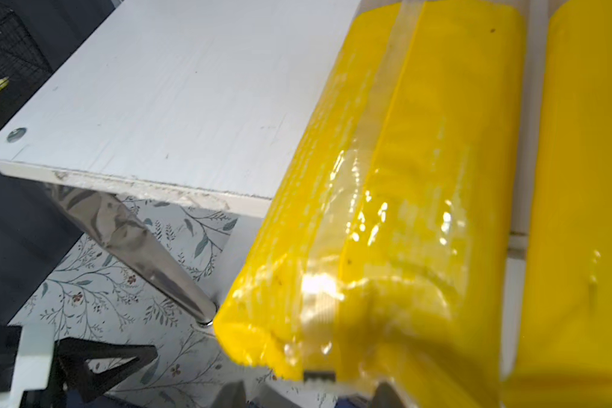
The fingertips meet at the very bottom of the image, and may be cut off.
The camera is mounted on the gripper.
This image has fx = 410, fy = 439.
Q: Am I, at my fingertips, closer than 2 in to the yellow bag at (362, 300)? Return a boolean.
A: True
